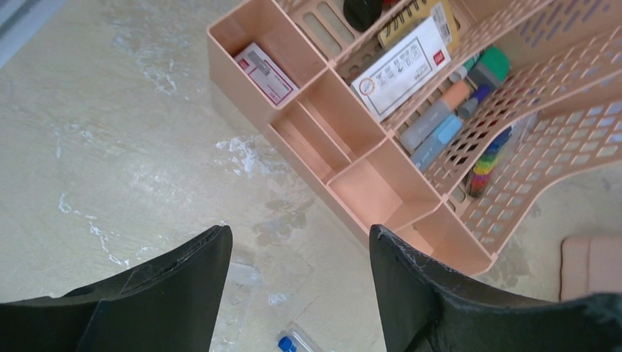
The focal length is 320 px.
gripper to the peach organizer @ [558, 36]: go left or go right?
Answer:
right
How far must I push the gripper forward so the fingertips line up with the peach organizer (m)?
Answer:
0.279 m
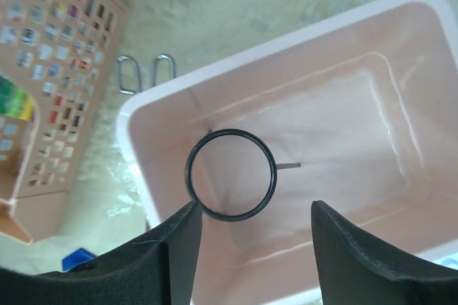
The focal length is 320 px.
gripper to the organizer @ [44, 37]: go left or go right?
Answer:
left
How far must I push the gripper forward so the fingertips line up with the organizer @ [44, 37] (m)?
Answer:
0.201 m
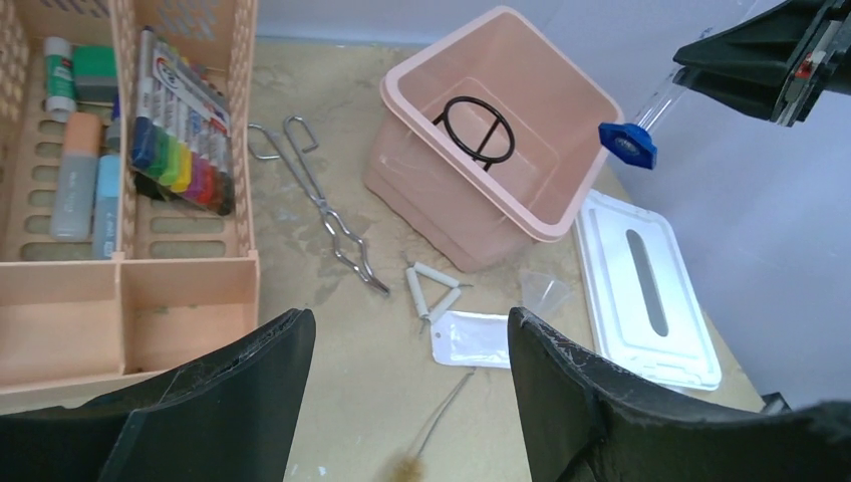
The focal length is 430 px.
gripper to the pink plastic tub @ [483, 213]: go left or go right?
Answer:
right
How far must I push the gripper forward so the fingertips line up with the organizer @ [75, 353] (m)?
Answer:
0.057 m
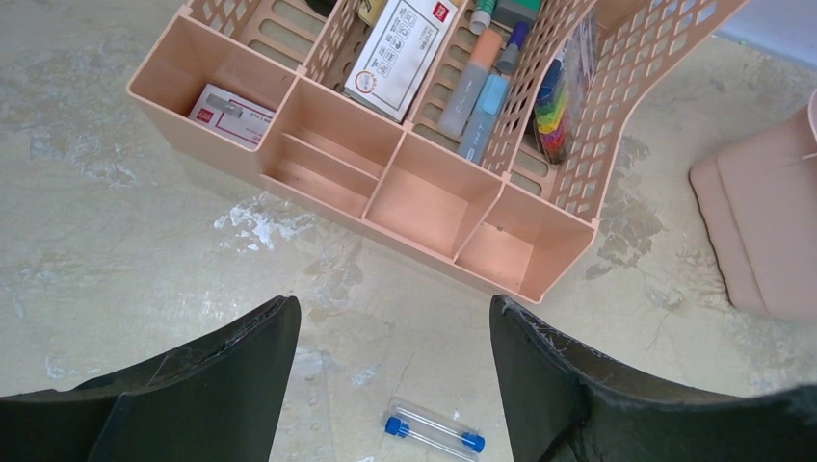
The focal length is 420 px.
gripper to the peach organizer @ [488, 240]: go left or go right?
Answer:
right
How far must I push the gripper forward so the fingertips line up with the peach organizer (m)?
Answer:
0.173 m
